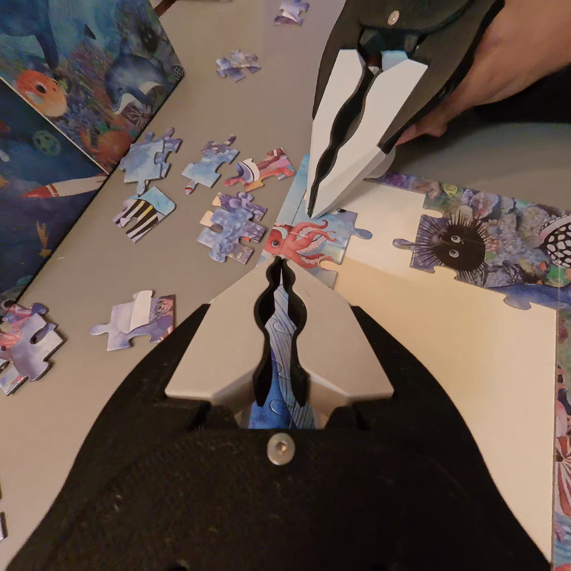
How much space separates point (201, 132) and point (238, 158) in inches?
2.14

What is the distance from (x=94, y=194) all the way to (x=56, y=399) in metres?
0.170

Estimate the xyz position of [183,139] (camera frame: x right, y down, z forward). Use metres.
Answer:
(-0.101, -0.143, 0.236)

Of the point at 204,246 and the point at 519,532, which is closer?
the point at 519,532

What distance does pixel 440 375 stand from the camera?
0.150 meters

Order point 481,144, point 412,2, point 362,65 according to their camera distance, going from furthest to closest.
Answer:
point 481,144 → point 362,65 → point 412,2

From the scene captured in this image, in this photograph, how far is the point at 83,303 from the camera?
184mm

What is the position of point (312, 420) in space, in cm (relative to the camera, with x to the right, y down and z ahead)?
(1.7, 8.3, 14.6)

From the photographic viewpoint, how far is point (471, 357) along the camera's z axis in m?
0.152

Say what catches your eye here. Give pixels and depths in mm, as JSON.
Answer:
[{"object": "cream board", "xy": [432, 355], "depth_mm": 154}, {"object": "picture box", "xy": [77, 62], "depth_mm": 185}]

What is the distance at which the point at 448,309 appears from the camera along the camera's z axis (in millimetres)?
163

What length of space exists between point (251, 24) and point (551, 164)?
35.2cm

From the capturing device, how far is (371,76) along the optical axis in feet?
0.491

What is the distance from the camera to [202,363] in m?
0.073

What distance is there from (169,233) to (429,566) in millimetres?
220

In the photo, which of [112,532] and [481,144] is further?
[481,144]

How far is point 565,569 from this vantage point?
11.7 cm

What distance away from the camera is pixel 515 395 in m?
0.143
